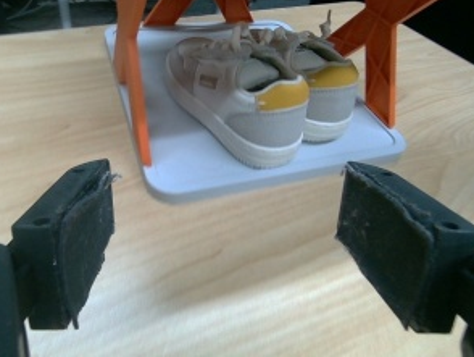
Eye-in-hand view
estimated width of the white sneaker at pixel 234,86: 80 mm
